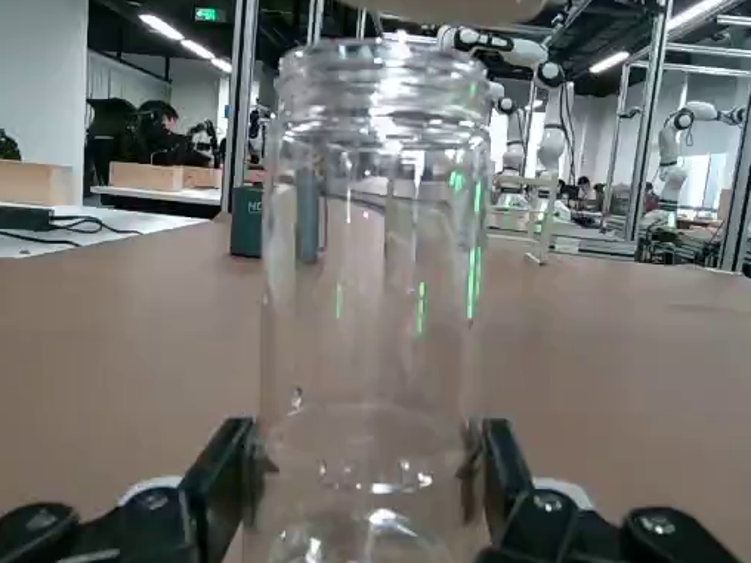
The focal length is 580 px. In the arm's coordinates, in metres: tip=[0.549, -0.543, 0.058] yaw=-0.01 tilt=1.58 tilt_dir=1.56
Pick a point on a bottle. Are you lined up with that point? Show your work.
Bottle: at (370, 509)
Where the gripper would land if lowered vertically: (369, 440)
Error right in the picture ~ 0.002 m
Error up in the picture ~ -0.028 m
Picture right, in the arm's axes = (cos(yaw), sin(yaw)) = (cos(-0.01), sin(-0.01)) = (1.000, -0.010)
Picture up, in the arm's axes = (-sin(yaw), cos(yaw)) = (0.010, 1.000)
Move = error right * picture right + error up * picture up = 0.002 * (1.000, -0.010) + (-0.028) * (0.010, 1.000) = (0.002, -0.028) m
Goal = tip + move = (0.549, -0.543) + (0.002, -0.028) = (0.551, -0.571) m
Length of the move = sqrt(0.002**2 + (-0.028)**2) = 0.028 m
Lined up (within 0.02 m)? 0.028 >= 0.02, so no
